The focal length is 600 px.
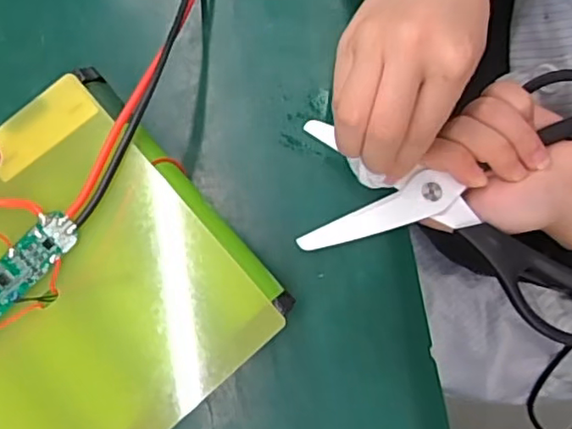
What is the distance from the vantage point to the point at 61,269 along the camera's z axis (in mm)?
248

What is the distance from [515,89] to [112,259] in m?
0.224

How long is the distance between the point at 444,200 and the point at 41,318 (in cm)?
20.5

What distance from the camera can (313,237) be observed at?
1.050ft

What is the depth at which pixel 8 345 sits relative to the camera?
0.805 ft

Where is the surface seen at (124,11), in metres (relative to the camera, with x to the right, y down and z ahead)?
(-0.094, -0.118, 0.343)

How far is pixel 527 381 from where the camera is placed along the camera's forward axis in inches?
19.91

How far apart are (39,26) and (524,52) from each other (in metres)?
0.303

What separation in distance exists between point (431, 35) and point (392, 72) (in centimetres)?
2.3

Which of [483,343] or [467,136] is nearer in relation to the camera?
[467,136]

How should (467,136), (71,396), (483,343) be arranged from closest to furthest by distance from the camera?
(71,396), (467,136), (483,343)

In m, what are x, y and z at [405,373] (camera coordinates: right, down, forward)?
(0.062, 0.083, 0.321)

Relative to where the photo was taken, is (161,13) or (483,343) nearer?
(161,13)

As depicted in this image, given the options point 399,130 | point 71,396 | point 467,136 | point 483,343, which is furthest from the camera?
point 483,343

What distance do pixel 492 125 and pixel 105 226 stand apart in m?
0.200

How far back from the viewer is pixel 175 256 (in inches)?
9.93

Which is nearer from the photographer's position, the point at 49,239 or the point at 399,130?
the point at 49,239

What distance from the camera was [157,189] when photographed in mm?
255

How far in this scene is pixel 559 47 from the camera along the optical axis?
1.207 feet

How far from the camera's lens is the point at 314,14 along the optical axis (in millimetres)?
340

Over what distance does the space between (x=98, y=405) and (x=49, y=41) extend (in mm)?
212

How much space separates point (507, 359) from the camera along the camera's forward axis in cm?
48.7

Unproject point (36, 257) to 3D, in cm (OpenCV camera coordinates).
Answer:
(-10.2, 1.8, 24.7)
